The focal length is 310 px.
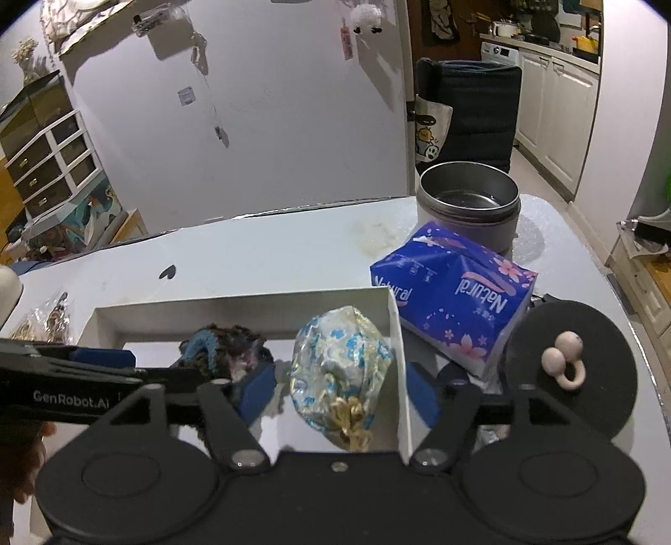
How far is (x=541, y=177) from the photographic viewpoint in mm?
1712

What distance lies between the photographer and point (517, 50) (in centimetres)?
144.5

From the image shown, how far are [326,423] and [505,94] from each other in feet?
3.662

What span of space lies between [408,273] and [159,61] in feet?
3.389

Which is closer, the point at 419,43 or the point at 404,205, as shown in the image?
the point at 404,205

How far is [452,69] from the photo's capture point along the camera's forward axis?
74.8 centimetres

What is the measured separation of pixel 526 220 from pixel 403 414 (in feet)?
0.985

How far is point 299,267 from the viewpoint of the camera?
336 mm

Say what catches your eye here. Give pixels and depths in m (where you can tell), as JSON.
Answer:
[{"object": "blue tissue pack", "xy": [457, 294], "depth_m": 0.213}, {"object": "metal pot", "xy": [468, 201]}, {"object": "pale ring", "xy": [570, 365]}, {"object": "white-and-blue patterned drawstring pouch", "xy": [340, 369], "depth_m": 0.184}, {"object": "white shallow box", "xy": [235, 308], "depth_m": 0.253}]

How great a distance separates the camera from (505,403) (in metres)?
0.076

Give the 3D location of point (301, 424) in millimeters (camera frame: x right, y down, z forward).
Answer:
(-30, 100, 218)

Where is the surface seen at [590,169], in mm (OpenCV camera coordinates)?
(1307, -641, 1162)

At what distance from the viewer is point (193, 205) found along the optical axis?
1.077 m

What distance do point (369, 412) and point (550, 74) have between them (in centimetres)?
213.1

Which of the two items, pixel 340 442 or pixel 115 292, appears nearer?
pixel 340 442

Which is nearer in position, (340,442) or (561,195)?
(340,442)

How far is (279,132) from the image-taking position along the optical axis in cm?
88.8

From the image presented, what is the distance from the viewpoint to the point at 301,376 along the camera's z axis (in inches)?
8.33
